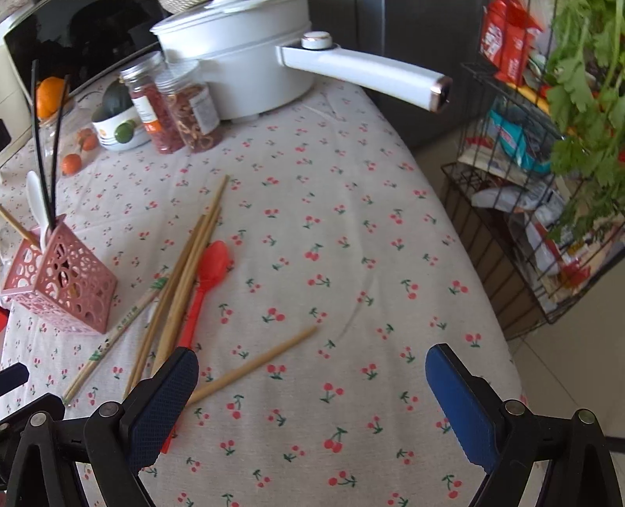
What's the 3D distance the surface at (377, 247) to the surface at (335, 291)? Use cm.

5.5

What's the 3D distance the surface at (91, 262) to the surface at (398, 214)? Use cm.

30.3

What's the 3D distance the surface at (536, 387) to the surface at (188, 319)? Use cm.

63.4

checking depth order, the surface at (398, 214) or the surface at (222, 479) nearer the camera?

surface at (222, 479)

